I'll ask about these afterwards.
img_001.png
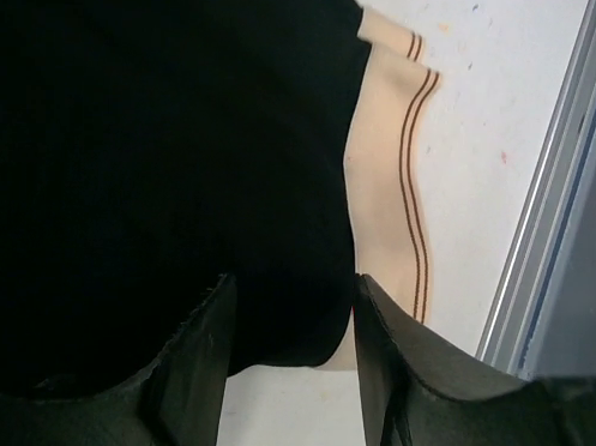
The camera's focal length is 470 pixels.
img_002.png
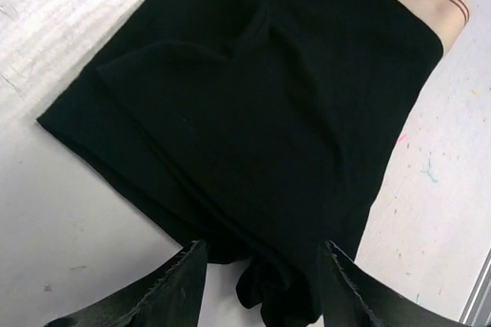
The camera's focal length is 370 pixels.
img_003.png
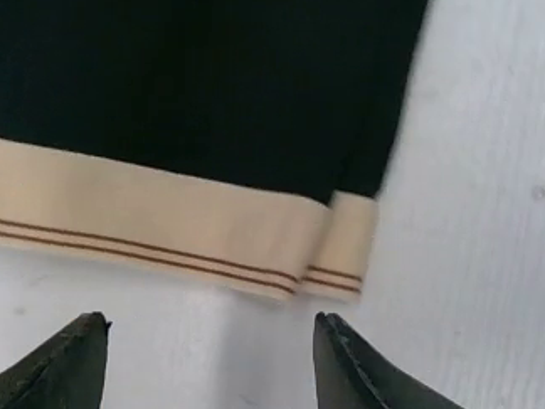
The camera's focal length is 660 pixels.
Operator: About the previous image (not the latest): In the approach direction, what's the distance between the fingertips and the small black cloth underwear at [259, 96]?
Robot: approximately 3.3 inches
